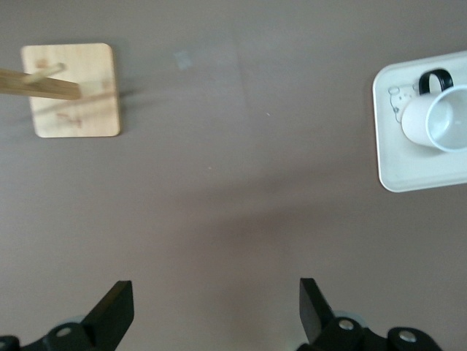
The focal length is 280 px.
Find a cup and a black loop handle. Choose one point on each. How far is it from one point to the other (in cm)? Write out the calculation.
Cup: pixel (438, 126), depth ~ 48.9 cm
Black loop handle: pixel (443, 76), depth ~ 41.3 cm
Gap across the image ~ 7.6 cm
Depth gap = 48.9 - 41.3 = 7.6 cm
Distance = sqrt(gap across the image**2 + depth gap**2) = sqrt(7.6**2 + 7.6**2) = 10.7 cm
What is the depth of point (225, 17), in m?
0.475
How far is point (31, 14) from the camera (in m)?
0.493
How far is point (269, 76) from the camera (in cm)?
49.1
